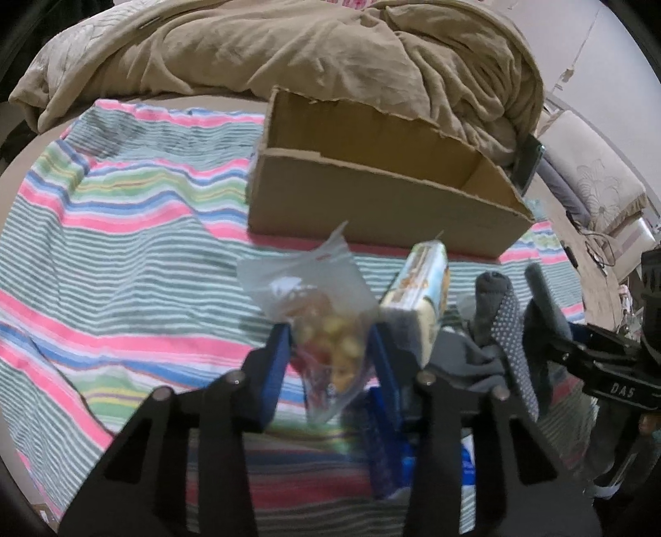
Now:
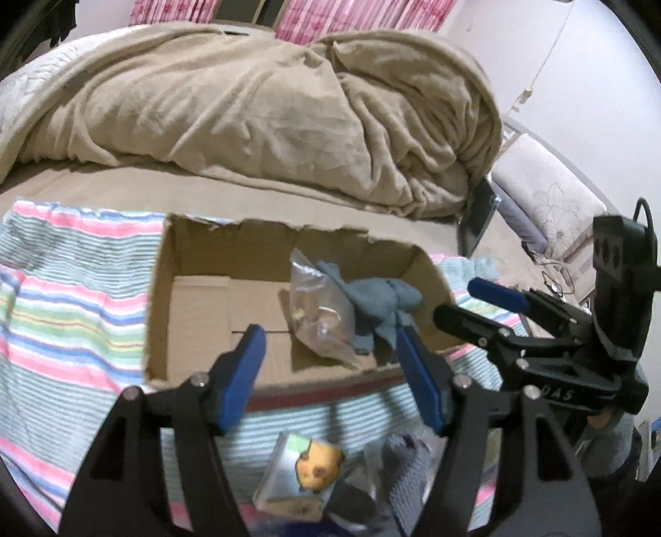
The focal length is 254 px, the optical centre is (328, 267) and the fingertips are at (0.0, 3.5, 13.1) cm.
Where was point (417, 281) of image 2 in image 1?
[480, 182]
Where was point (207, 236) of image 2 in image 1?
[306, 109]
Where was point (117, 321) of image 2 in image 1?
[203, 183]
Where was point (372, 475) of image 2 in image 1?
[465, 329]
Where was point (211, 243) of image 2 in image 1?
[308, 117]
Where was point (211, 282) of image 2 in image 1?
[303, 155]
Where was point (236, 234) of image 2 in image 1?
[332, 110]
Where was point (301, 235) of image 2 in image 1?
[386, 120]
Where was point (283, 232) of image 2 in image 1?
[371, 114]
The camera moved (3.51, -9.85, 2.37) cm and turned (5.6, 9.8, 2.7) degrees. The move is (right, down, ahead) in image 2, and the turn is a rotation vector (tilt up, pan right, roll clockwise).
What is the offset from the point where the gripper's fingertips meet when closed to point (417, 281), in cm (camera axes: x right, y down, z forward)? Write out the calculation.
In image 1: (480, 182)
Lens distortion: too large to triangulate
Depth by eye ≈ 27.2 cm
Right of the camera ≈ 10.0 cm
Down from the camera ≈ 1.6 cm
Offset = (right, down, depth) - fingertips = (10.0, 1.6, 27.2) - (0.0, 3.5, 13.1) = (10.0, -1.9, 14.1) cm
Is that point where the fingertips would close? no
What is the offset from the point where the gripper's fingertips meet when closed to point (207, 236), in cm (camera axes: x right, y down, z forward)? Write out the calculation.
In image 1: (306, 109)
Lens distortion: too large to triangulate
Depth by eye ≈ 18.4 cm
Right of the camera ≈ -9.6 cm
Down from the camera ≈ -2.4 cm
Offset = (right, down, depth) - fingertips = (-9.6, -2.4, 18.4) - (0.0, 3.5, 13.1) = (-9.6, -5.9, 5.3) cm
Is that point where the fingertips would close? no
